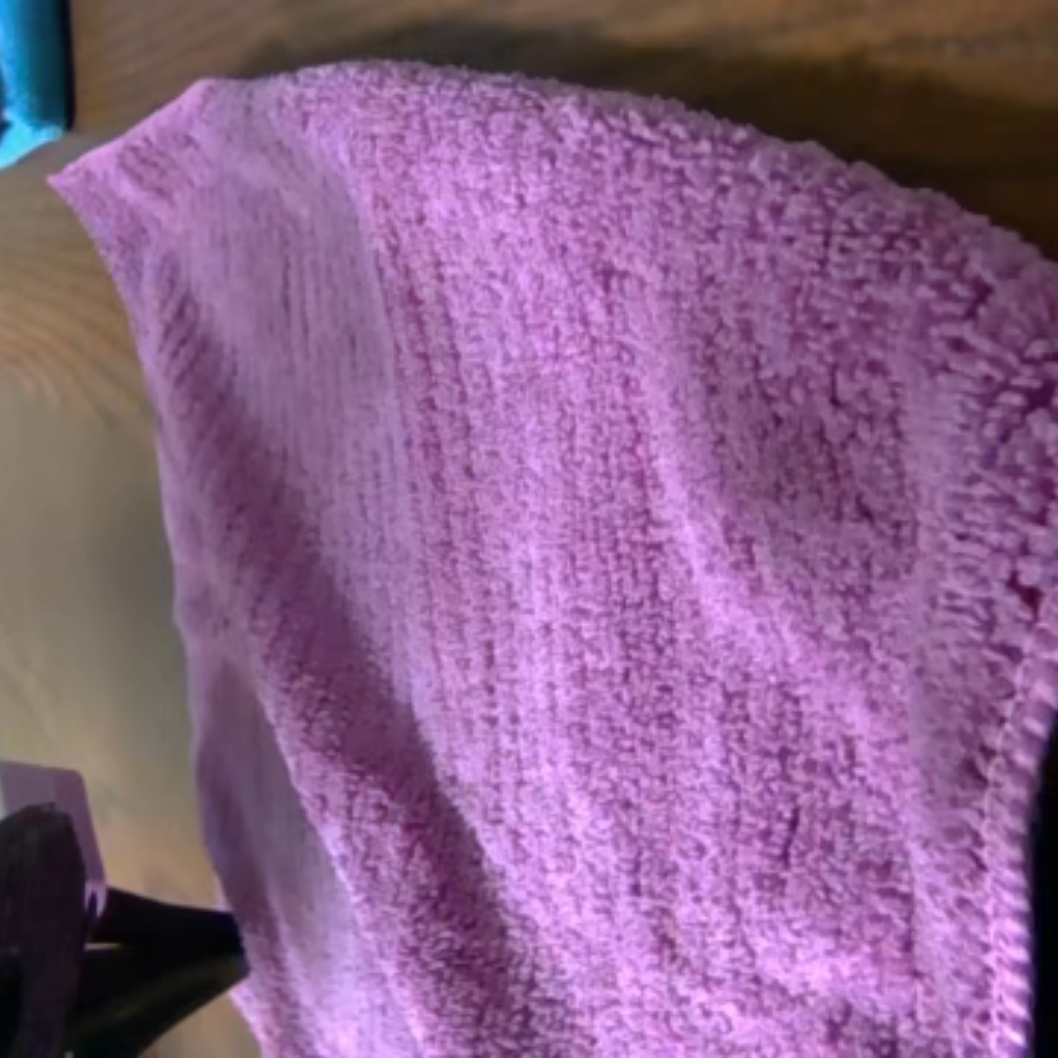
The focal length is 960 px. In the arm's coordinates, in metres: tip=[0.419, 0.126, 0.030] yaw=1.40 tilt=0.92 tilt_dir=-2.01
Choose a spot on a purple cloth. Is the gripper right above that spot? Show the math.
Purple cloth: pixel (683, 465)
Going straight down, the gripper lands at: (772, 766)
Error right in the picture ≈ -0.014 m
Error up in the picture ≈ 0.036 m
Picture right, in the arm's axes = (cos(yaw), sin(yaw)) = (cos(1.40), sin(1.40)) = (0.170, 0.985)
Picture up, in the arm's axes = (-sin(yaw), cos(yaw)) = (-0.985, 0.170)
Move = error right * picture right + error up * picture up = -0.014 * (0.170, 0.985) + 0.036 * (-0.985, 0.170) = (-0.038, -0.008) m
Target = tip + move = (0.419, 0.126) + (-0.038, -0.008) = (0.381, 0.118) m
Distance to move = sqrt((-0.038)^2 + (-0.008)^2) = 0.039 m
Lined up (within 0.02 m)? 0.039 >= 0.02, so no
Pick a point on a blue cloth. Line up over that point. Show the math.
Blue cloth: pixel (27, 42)
Going straight down, the gripper lands at: (772, 766)
Error right in the picture ≈ -0.338 m
Error up in the picture ≈ 0.152 m
Picture right, in the arm's axes = (cos(yaw), sin(yaw)) = (cos(1.40), sin(1.40)) = (0.170, 0.985)
Picture up, in the arm's axes = (-sin(yaw), cos(yaw)) = (-0.985, 0.170)
Move = error right * picture right + error up * picture up = -0.338 * (0.170, 0.985) + 0.152 * (-0.985, 0.170) = (-0.207, -0.307) m
Target = tip + move = (0.419, 0.126) + (-0.207, -0.307) = (0.212, -0.181) m
Distance to move = sqrt((-0.207)^2 + (-0.307)^2) = 0.370 m
Lined up before the move (within 0.02 m)? 0.370 >= 0.02, so no
